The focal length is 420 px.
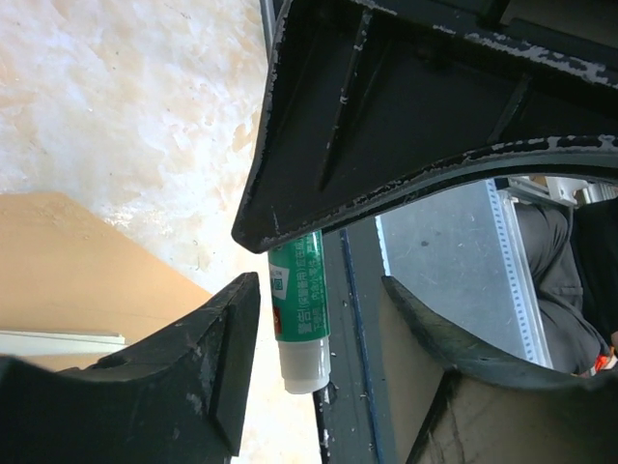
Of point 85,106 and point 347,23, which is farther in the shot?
point 85,106

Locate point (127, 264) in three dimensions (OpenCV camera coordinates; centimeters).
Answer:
(-11.0, 2.0, 25.5)

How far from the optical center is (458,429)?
61 millimetres

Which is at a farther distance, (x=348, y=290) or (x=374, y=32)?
(x=348, y=290)

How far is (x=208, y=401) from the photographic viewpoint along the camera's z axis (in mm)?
82

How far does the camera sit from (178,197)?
29.2 centimetres

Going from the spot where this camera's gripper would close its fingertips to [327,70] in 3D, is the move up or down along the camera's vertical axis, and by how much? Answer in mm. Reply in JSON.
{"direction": "up", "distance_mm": 64}

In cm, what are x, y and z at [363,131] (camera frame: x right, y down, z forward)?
(1.5, -2.7, 11.2)

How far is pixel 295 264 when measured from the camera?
138 mm

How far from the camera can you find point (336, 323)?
37.2 centimetres

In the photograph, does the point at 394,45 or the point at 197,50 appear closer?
the point at 394,45

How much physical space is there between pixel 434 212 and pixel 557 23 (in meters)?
0.478

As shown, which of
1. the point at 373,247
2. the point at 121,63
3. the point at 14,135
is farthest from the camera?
the point at 373,247

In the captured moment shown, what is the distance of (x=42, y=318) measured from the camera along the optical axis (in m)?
0.216

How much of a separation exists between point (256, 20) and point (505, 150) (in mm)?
372

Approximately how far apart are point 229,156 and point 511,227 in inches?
23.90

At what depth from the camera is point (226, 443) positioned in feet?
0.325

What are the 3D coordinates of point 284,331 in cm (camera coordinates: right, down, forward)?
(-0.8, 3.3, 14.0)

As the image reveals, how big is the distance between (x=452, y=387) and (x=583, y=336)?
3.434 feet

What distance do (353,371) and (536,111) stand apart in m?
0.320

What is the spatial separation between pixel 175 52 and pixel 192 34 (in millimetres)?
30

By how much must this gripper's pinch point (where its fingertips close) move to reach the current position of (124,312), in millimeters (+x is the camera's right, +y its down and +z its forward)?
(-111, 28, 97)

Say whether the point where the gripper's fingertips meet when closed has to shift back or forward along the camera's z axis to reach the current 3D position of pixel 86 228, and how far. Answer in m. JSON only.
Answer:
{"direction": "forward", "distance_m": 0.094}

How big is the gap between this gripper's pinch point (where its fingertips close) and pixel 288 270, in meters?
0.016

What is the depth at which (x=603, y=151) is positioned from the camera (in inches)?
3.09

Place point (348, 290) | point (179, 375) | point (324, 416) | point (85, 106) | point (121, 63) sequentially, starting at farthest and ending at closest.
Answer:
point (348, 290)
point (324, 416)
point (121, 63)
point (85, 106)
point (179, 375)

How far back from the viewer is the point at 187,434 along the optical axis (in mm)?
71
